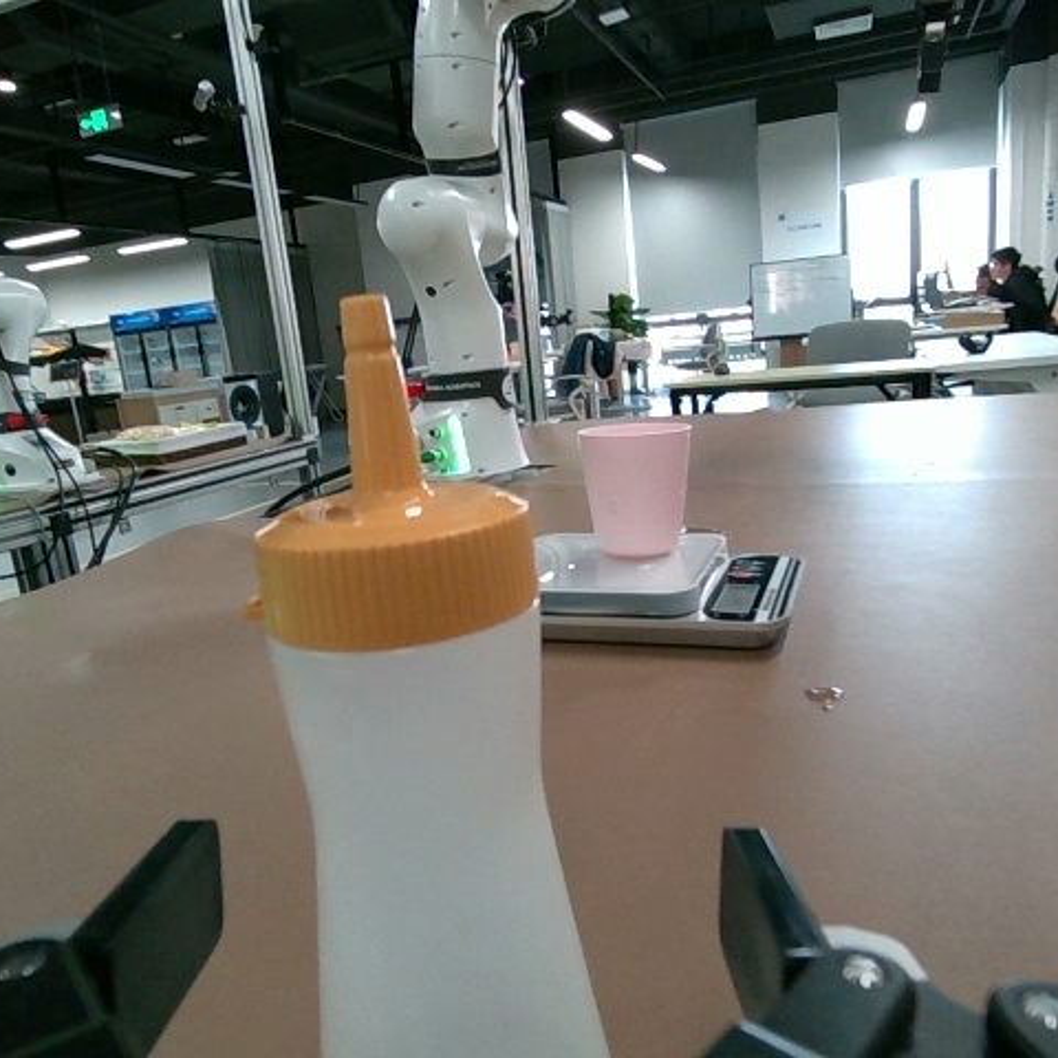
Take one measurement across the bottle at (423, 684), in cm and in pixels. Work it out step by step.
True size ≈ 4.8 cm
Endpoints: (285, 704), (538, 668)
Apparent size = √((538 − 285)² + (704 − 668)²) = 256 px
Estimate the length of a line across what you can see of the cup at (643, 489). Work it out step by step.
True size ≈ 6.4 cm
Endpoints: (587, 489), (684, 489)
Apparent size = 684 − 587 = 97 px
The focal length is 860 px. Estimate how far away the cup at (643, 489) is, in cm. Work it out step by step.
Depth = focal length × true size ÷ apparent size = 860 × 6.4 ÷ 97 = 56.7 cm
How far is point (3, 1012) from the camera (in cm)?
9.6
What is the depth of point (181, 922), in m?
0.132
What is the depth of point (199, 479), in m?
1.757
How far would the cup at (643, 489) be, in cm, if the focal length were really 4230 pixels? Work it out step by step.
Depth = focal length × true size ÷ apparent size = 4230 × 6.4 ÷ 97 = 279.1 cm
